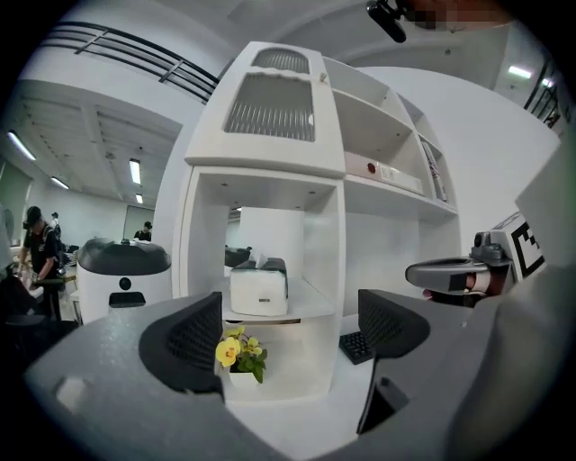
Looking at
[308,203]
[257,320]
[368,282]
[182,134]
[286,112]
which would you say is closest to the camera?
[257,320]

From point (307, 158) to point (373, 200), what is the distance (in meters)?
0.247

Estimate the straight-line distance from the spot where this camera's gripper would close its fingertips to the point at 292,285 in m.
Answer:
0.244

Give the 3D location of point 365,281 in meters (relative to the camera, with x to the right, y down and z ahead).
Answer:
(0.510, 0.353, 0.798)

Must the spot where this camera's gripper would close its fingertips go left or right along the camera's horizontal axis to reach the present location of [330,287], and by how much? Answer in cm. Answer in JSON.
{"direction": "right", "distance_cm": 7.4}

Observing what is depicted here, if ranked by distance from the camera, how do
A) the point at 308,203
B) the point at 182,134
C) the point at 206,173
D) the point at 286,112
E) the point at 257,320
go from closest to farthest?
the point at 257,320 → the point at 206,173 → the point at 286,112 → the point at 308,203 → the point at 182,134

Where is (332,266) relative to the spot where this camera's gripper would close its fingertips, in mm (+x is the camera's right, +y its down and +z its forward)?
(76, 19, 139)

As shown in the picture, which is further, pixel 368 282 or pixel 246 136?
pixel 368 282

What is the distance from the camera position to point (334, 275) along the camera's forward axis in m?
0.240

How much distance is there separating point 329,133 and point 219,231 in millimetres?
354

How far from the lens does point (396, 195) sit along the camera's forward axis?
30.0 cm

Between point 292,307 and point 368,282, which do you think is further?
point 368,282

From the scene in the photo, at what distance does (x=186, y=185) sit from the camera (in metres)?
0.195

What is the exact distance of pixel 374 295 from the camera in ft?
0.217

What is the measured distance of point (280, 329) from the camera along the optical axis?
0.408 metres

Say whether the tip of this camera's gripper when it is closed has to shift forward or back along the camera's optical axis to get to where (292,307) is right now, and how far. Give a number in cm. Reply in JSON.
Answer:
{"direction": "forward", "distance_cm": 10.9}

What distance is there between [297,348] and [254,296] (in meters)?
0.330

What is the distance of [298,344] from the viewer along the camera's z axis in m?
0.362

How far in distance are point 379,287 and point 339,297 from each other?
2.483ft

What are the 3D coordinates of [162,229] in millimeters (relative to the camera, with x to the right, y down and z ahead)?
(-1224, 8, 1034)

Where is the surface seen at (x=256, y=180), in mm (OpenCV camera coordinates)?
(-62, -90, 243)

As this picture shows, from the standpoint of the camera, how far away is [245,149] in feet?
0.679

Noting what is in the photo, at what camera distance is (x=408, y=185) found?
293 millimetres

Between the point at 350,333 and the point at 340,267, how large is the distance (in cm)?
39.4

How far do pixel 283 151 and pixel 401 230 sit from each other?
2.839 feet

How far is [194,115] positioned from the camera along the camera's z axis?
3.792 ft

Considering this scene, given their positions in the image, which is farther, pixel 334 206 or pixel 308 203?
pixel 308 203
